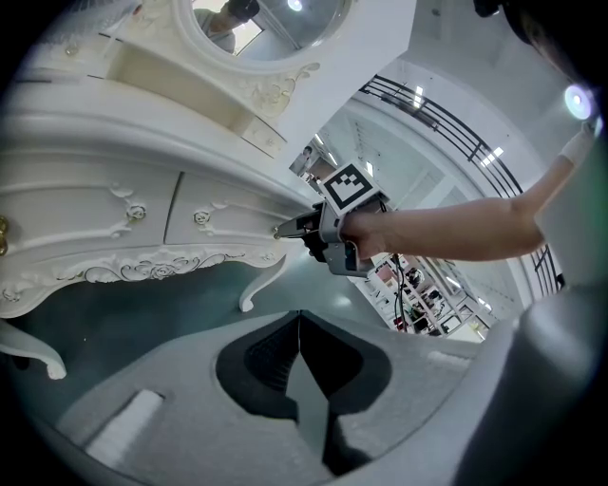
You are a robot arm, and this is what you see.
**Question:** Nearer to camera: pixel (357,124), or pixel (213,238)?
**Answer:** Pixel (213,238).

**Question:** Note to self: check how much farther pixel (249,311) is from the camera than the drawer seen at (226,214).
**Answer:** About 62.6 centimetres.

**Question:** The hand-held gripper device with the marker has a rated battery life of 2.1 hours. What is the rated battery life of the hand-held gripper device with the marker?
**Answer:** The rated battery life of the device is 2.1 hours.

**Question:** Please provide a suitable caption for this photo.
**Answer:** A person's outstretched arm holds a gripper device with a square black-and-white marker against an ornate dressing table.

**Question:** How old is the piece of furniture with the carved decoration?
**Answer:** The age of the furniture cannot be determined from the photo.

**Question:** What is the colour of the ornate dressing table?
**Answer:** The dressing table is white or cream.

**Question:** Could you check which is nearer to the camera, pixel (387,230) or pixel (233,137)?
**Answer:** Pixel (387,230).

**Question:** Estimate the true distance between pixel (213,238) and the drawer seen at (226,214).
**Answer:** About 5.6 centimetres.

